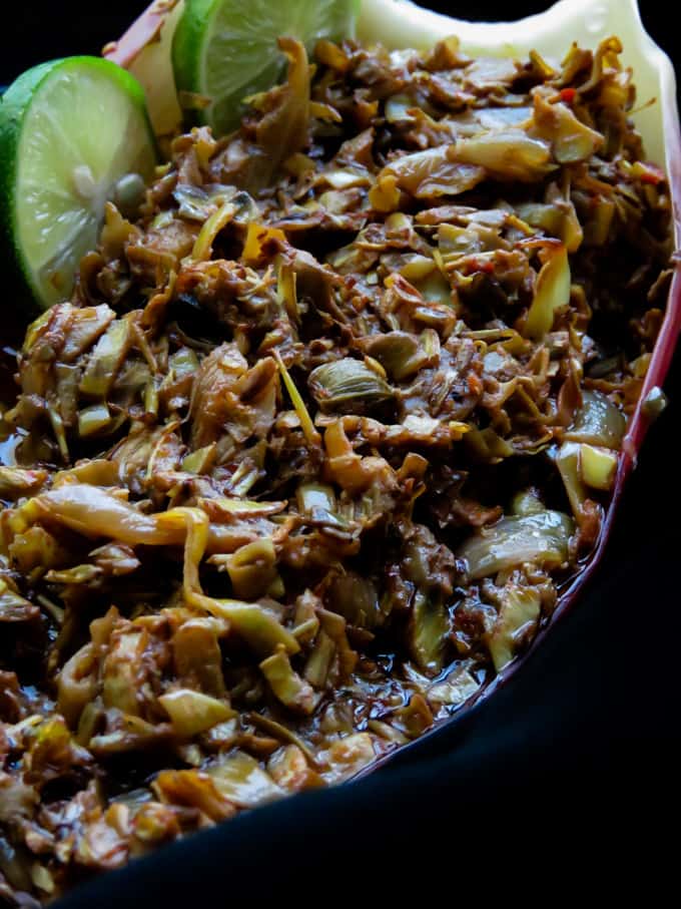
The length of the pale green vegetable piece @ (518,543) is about 20 millimetres.
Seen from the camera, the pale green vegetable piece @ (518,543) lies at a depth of 286 millimetres.
